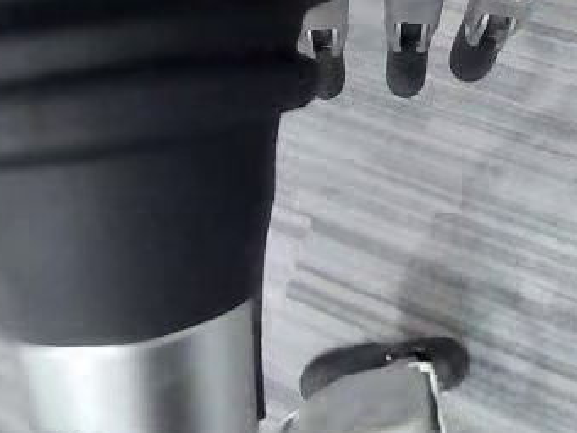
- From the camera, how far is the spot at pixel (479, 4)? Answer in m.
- The depth is 0.135 m.
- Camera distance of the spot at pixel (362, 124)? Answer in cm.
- 56.9 cm, roughly.
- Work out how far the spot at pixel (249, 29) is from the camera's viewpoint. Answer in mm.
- Around 56 mm.
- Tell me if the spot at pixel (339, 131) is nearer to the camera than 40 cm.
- No.
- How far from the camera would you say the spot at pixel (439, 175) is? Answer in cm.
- Depth: 54.1 cm.
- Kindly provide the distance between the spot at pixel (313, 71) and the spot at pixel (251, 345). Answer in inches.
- I get 1.4 in.
